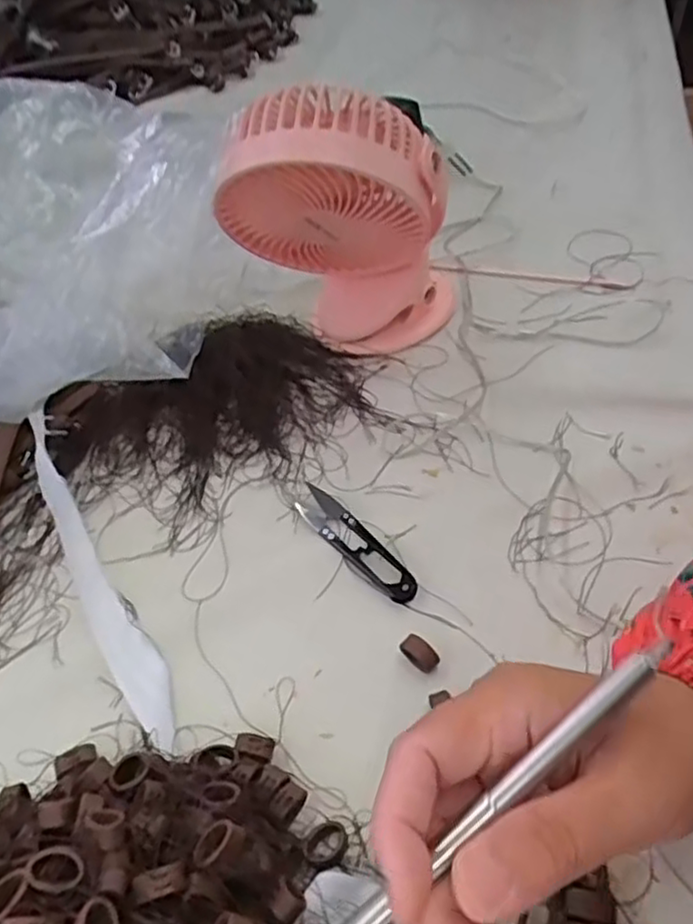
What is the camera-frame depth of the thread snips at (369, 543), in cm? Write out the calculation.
Edge pixels: (306, 483), (417, 590)
Real span across the line of sight: about 9.3 cm
Span in the image = sqrt((417 - 306)^2 + (590 - 483)^2) = 154 px
Focal length: about 700 px
Depth = focal length * real span / span in the image = 700 * 9.3 / 154 = 42.3 cm
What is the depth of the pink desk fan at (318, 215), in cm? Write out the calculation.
Edge pixels: (338, 86), (338, 349)
Real span across the line of sight: about 17.5 cm
Span in the image = 349 - 86 = 263 px
Depth = focal length * real span / span in the image = 700 * 17.5 / 263 = 46.6 cm
